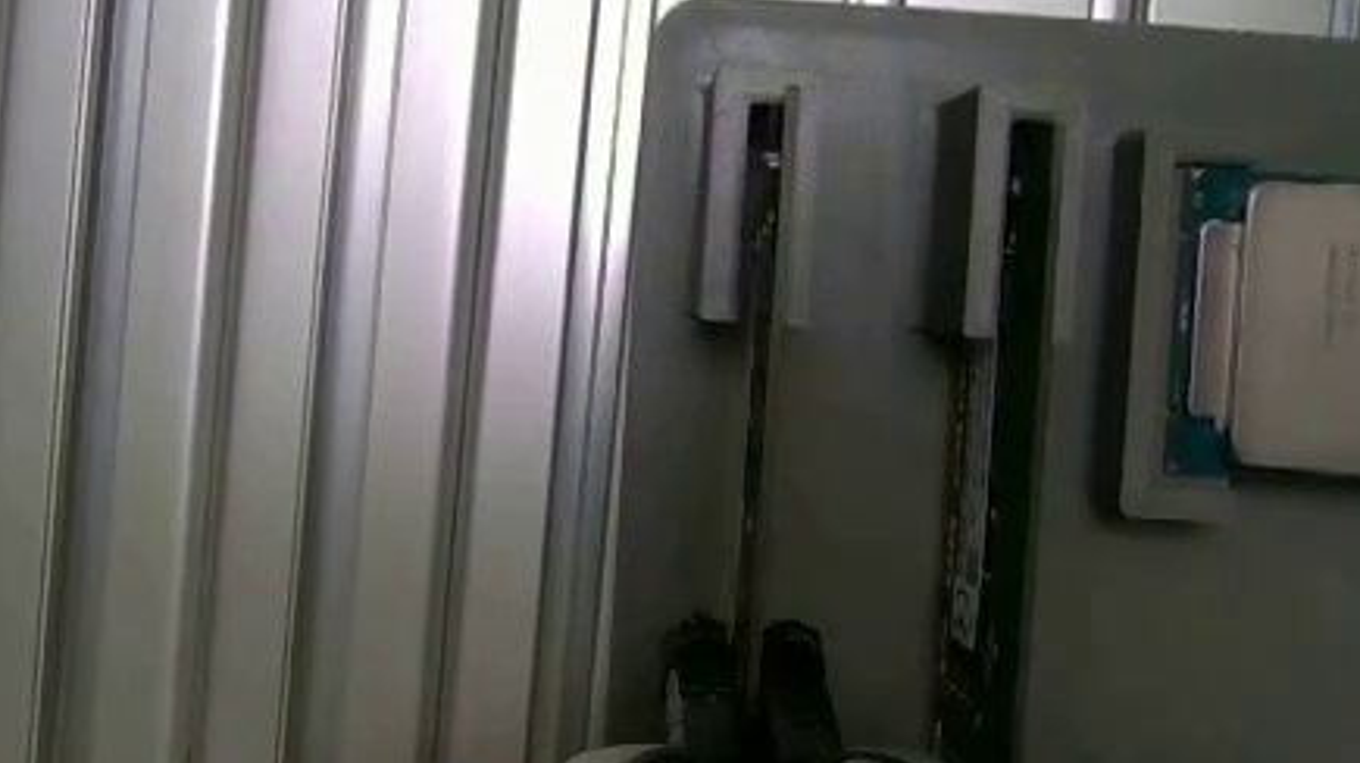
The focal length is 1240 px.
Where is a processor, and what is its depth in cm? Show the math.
Pixel: (1355, 326)
Edge pixels: (1341, 476), (1358, 183)
Apparent size = √((1358 - 1341)² + (476 - 183)²) = 293 px
Real size ≈ 4.3 cm
Depth = focal length · real size / apparent size = 1240 · 4.3 / 293 = 18.2 cm
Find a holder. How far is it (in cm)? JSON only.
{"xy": [892, 139], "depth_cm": 18.9}
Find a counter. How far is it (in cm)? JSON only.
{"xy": [114, 326], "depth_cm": 19.7}
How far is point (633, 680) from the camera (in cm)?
19.2
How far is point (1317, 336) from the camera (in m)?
0.177
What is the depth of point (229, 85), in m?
0.195
